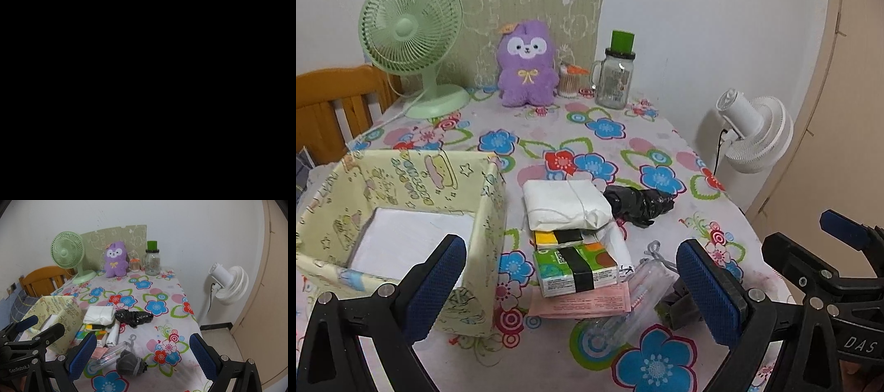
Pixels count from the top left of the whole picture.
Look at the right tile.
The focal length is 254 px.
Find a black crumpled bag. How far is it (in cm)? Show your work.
Location: (639, 202)
Endpoints: (637, 226), (640, 189)
Apparent span = sqrt((640 - 637)**2 + (226 - 189)**2) = 37 px
Real span ~ 4.7 cm
Distance from the camera = focal length * real span / apparent span = 254 * 4.7 / 37 = 32.3 cm
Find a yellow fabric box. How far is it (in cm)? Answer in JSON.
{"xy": [397, 231], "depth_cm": 25.0}
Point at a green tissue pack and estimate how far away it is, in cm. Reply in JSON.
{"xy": [575, 268], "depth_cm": 21.6}
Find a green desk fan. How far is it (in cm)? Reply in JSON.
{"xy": [414, 33], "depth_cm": 34.7}
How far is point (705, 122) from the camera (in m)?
0.846
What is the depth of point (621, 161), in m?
0.426
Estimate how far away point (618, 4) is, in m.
0.572
